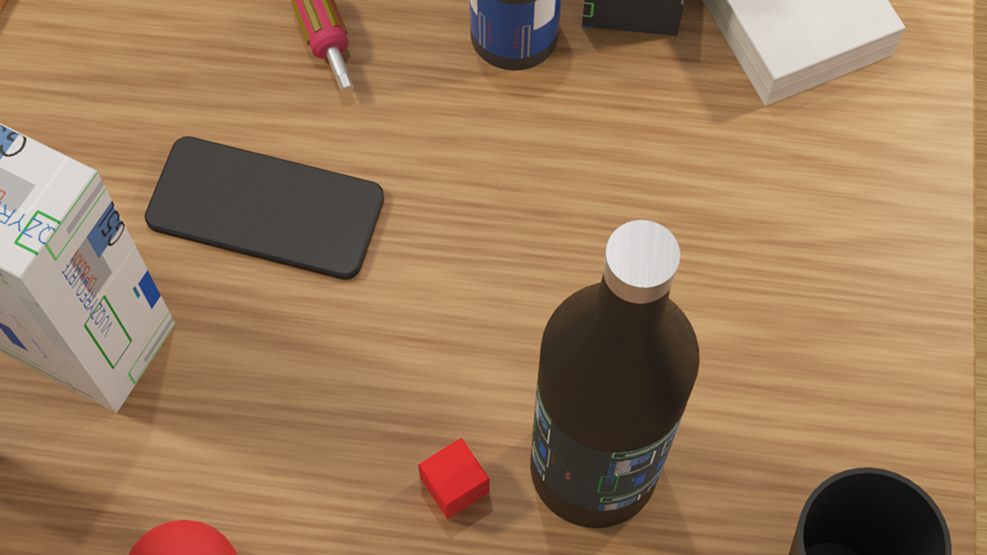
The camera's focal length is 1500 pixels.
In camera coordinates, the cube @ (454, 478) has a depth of 33.5 in.
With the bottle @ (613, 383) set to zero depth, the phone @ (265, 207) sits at 10.4 in.
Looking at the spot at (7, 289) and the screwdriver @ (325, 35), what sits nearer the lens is the spot at (7, 289).
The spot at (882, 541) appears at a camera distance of 32.6 in.
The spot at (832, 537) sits 33.6 in from the camera.
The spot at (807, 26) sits 38.0 in from the camera.
